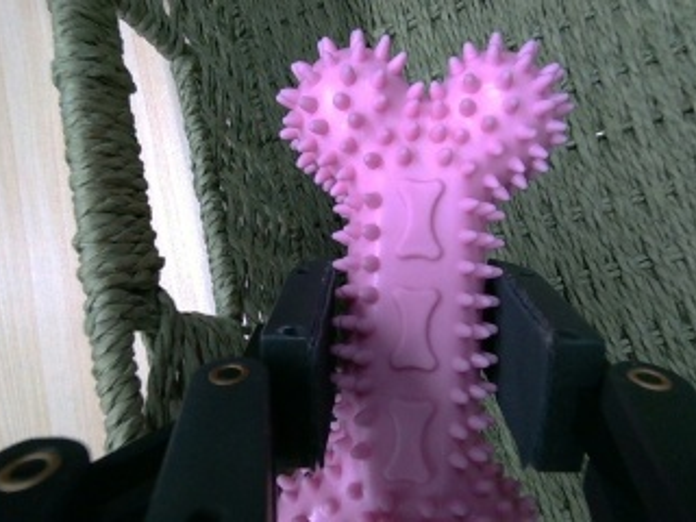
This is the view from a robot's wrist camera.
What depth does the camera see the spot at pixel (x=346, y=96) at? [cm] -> 7.6cm
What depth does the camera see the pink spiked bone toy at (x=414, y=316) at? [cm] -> 7.2cm
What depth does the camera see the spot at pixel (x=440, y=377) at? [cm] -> 7.1cm
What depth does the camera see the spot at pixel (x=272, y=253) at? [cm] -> 17.2cm
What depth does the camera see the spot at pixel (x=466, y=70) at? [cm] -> 7.5cm
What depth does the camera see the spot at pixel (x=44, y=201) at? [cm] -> 24.7cm
